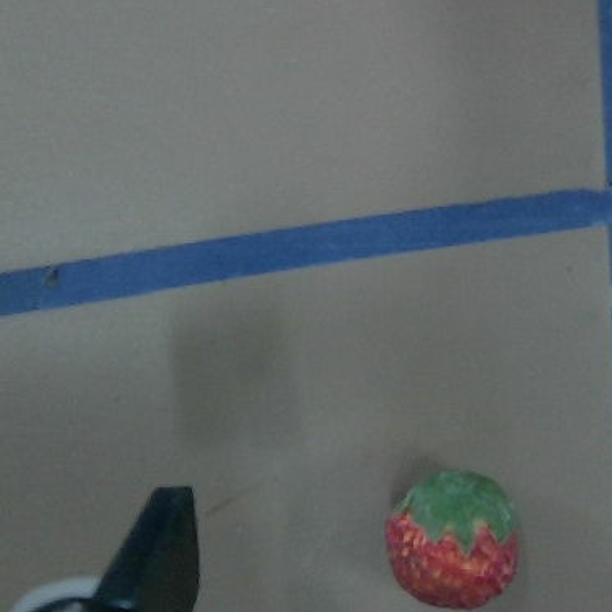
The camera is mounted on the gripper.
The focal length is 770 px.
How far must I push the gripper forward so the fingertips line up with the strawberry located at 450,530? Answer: 1.4cm.
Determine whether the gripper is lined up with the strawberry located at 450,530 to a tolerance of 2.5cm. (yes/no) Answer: Yes.
